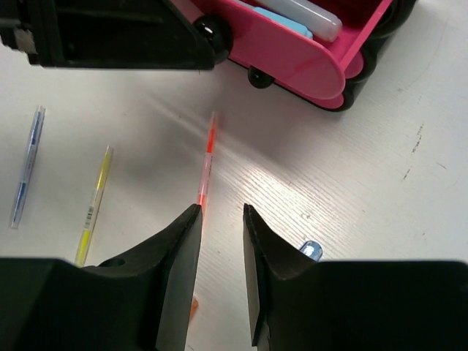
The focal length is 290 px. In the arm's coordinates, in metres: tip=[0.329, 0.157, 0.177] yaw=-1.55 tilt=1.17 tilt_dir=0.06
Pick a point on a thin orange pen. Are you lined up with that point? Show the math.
Thin orange pen: at (212, 137)
Going straight down, the gripper lands at: (242, 237)
Error right in the picture ≈ -0.034 m
Error up in the picture ≈ 0.114 m
Picture right, in the arm's axes = (cos(yaw), sin(yaw)) = (cos(-1.55), sin(-1.55)) = (0.021, -1.000)
Picture up, in the arm's axes = (-sin(yaw), cos(yaw)) = (1.000, 0.021)
Move = error right · picture right + error up · picture up = -0.034 · (0.021, -1.000) + 0.114 · (1.000, 0.021) = (0.113, 0.036) m
Target = tip + move = (0.329, 0.157) + (0.113, 0.036) = (0.442, 0.193) m
Length of the move = √(0.113² + 0.036²) = 0.119 m
Lined up (within 0.02 m)? 0.119 ≥ 0.02, so no
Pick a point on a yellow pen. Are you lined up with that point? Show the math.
Yellow pen: at (93, 210)
Going straight down, the gripper lands at: (242, 237)
Error right in the picture ≈ -0.167 m
Error up in the picture ≈ 0.028 m
Picture right, in the arm's axes = (cos(yaw), sin(yaw)) = (cos(-1.55), sin(-1.55)) = (0.021, -1.000)
Picture up, in the arm's axes = (-sin(yaw), cos(yaw)) = (1.000, 0.021)
Move = error right · picture right + error up · picture up = -0.167 · (0.021, -1.000) + 0.028 · (1.000, 0.021) = (0.024, 0.168) m
Target = tip + move = (0.329, 0.157) + (0.024, 0.168) = (0.353, 0.325) m
Length of the move = √(0.024² + 0.168²) = 0.170 m
Lined up (within 0.02 m)? 0.170 ≥ 0.02, so no
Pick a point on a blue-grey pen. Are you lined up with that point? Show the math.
Blue-grey pen: at (34, 135)
Going straight down, the gripper lands at: (242, 237)
Error right in the picture ≈ -0.260 m
Error up in the picture ≈ 0.124 m
Picture right, in the arm's axes = (cos(yaw), sin(yaw)) = (cos(-1.55), sin(-1.55)) = (0.021, -1.000)
Picture up, in the arm's axes = (-sin(yaw), cos(yaw)) = (1.000, 0.021)
Move = error right · picture right + error up · picture up = -0.260 · (0.021, -1.000) + 0.124 · (1.000, 0.021) = (0.119, 0.263) m
Target = tip + move = (0.329, 0.157) + (0.119, 0.263) = (0.448, 0.420) m
Length of the move = √(0.119² + 0.263²) = 0.289 m
Lined up (within 0.02 m)? 0.289 ≥ 0.02, so no
